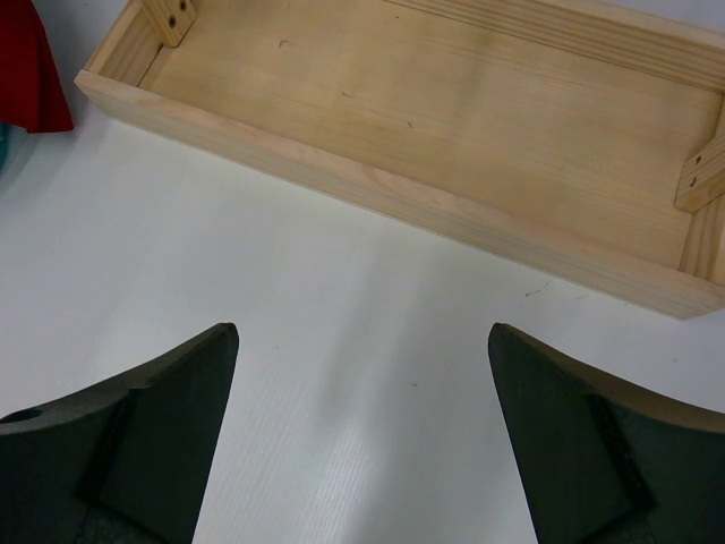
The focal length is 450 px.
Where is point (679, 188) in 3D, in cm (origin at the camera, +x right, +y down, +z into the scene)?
(27.0, -7.6, 38.0)

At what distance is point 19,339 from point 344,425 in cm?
30.0

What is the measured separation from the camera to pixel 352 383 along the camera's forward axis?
1.189ft

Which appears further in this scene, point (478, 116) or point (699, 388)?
point (478, 116)

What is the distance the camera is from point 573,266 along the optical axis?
34.7 centimetres

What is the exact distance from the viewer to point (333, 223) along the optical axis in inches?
15.76

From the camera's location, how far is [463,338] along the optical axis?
1.203ft

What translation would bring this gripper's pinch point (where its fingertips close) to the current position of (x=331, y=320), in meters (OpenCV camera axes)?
(-0.029, 0.017, 0.228)

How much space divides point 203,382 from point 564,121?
40.6 cm

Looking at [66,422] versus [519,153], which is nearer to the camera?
[66,422]

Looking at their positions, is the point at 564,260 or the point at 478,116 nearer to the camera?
the point at 564,260

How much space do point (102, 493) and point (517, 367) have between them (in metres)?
0.102

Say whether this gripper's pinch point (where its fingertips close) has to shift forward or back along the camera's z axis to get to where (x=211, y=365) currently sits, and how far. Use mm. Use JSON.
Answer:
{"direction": "back", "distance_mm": 23}

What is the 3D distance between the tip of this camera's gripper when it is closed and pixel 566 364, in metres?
0.066

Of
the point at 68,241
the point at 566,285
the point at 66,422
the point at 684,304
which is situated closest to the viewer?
the point at 66,422

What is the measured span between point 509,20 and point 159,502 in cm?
47.6

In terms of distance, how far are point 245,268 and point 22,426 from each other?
0.334 meters

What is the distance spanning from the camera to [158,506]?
0.094 metres

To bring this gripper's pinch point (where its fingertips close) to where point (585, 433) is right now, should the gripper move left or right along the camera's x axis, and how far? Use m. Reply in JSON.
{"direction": "right", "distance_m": 0.045}

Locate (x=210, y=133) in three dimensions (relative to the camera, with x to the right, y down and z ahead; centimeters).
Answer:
(-13.7, -12.5, 38.6)

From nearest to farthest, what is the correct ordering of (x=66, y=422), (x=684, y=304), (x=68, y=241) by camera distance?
(x=66, y=422) < (x=684, y=304) < (x=68, y=241)

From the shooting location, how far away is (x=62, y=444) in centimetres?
6.5

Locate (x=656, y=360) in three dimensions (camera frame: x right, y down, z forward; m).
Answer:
(0.232, 0.068, 0.353)

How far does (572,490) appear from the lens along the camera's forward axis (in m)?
0.092

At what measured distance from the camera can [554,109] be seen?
41.2cm

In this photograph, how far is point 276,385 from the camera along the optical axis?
0.366 meters

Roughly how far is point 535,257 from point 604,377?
0.911 feet
